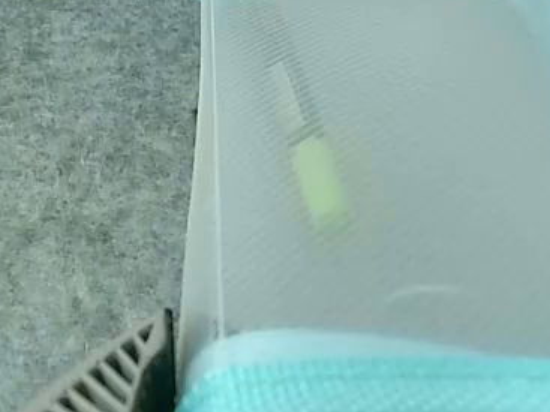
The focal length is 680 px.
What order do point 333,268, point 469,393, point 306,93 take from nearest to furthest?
point 469,393 → point 333,268 → point 306,93

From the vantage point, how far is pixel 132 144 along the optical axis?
201 mm

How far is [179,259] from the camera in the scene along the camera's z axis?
186 millimetres

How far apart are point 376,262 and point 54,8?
13.2 centimetres

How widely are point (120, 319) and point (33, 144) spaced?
0.202ft

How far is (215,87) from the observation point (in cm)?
20.8

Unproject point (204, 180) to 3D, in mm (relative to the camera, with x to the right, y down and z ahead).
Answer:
(-20, -7, 191)

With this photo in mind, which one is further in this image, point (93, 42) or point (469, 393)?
point (93, 42)

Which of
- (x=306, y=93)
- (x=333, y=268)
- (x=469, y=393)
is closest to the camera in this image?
(x=469, y=393)

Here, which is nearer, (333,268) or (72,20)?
(333,268)

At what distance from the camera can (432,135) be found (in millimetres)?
214

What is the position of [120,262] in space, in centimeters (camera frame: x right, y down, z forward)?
(-4.3, 1.6, 18.5)

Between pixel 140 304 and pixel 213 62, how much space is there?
8.1 centimetres

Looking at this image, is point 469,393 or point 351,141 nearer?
point 469,393

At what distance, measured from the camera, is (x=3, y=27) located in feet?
0.715

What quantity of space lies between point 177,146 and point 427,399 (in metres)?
0.124

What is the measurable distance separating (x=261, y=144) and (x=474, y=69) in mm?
83

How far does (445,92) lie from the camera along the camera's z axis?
225 millimetres

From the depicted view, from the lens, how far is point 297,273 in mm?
177

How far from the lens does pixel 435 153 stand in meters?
0.210

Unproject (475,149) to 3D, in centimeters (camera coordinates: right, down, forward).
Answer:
(6.2, -1.7, 21.4)

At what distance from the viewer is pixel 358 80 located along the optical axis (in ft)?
0.726
